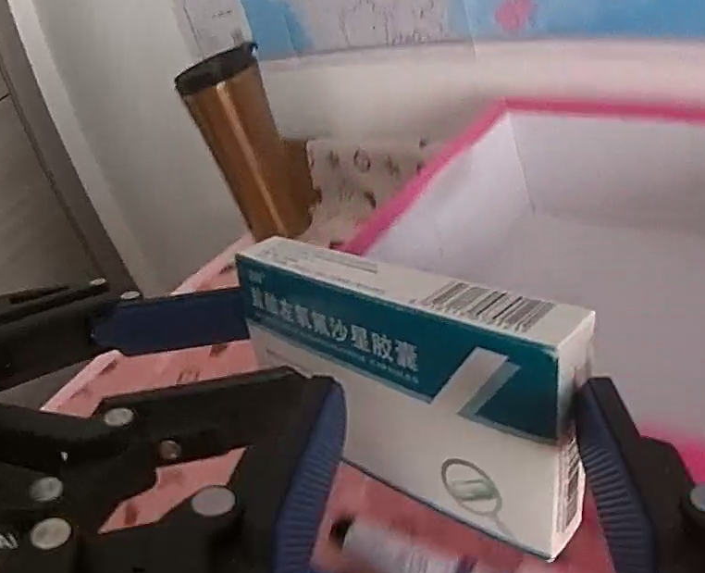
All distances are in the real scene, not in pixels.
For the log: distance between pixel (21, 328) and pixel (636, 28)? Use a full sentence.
The actual distance between pixel (21, 328) and pixel (636, 28) is close to 39.2cm.

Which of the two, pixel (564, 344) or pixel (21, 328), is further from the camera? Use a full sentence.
Of pixel (564, 344) and pixel (21, 328), the one with the larger depth is pixel (21, 328).

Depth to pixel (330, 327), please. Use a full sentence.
The camera is separated from pixel (330, 327) by 14.9cm.

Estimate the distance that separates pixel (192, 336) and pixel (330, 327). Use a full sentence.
Between pixel (192, 336) and pixel (330, 327), the distance is 6.3cm.

